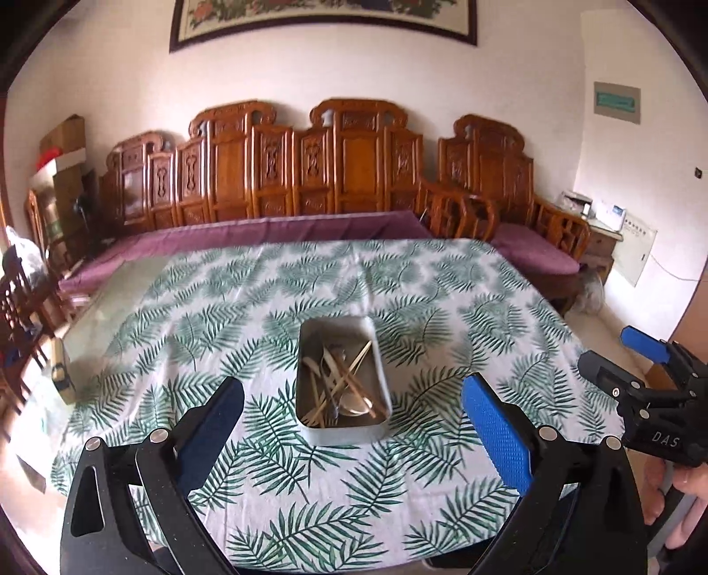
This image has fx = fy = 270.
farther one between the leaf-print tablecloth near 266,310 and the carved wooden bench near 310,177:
The carved wooden bench.
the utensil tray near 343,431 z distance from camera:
304mm.
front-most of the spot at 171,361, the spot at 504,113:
The spot at 171,361.
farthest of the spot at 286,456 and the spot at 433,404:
The spot at 433,404.
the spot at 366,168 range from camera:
1327mm.
